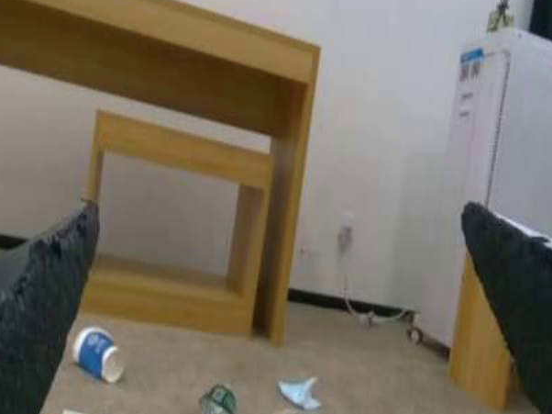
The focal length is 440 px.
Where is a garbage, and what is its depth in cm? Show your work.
Location: (94, 352)
Edge pixels: (76, 337), (123, 368)
Apparent size = sqrt((123 - 76)^2 + (368 - 337)^2) = 56 px
Real size ≈ 13.3 cm
Distance from the camera = focal length * real size / apparent size = 440 * 13.3 / 56 = 104.5 cm
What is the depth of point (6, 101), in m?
1.925
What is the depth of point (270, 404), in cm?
112.6
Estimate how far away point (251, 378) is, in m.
1.256
